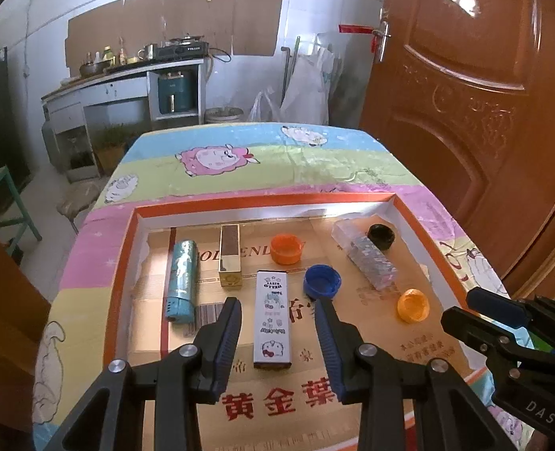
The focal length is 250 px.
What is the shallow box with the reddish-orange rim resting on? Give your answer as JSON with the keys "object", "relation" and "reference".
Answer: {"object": "shallow box with reddish-orange rim", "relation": "on", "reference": "colourful patterned cloth"}
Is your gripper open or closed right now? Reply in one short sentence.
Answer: My gripper is open.
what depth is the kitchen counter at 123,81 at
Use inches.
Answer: About 41.8 inches.
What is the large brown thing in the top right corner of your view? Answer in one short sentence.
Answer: It is a brown wooden door with a carved panel.
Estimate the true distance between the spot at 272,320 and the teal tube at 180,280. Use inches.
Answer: About 3.1 inches.
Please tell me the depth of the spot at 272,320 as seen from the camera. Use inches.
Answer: About 6.3 inches.
